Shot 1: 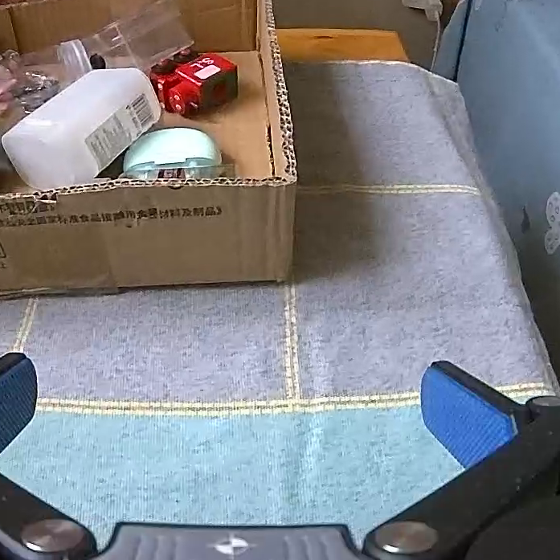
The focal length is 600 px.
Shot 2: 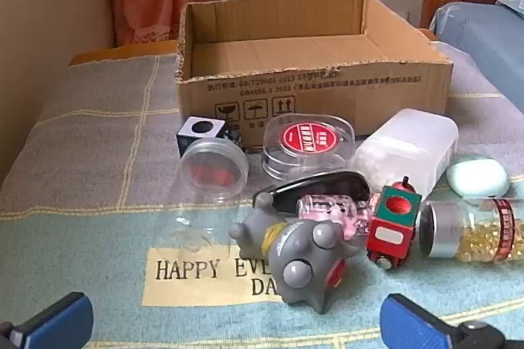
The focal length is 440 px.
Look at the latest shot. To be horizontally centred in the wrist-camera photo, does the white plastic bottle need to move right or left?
left
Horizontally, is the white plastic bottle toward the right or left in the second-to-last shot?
left
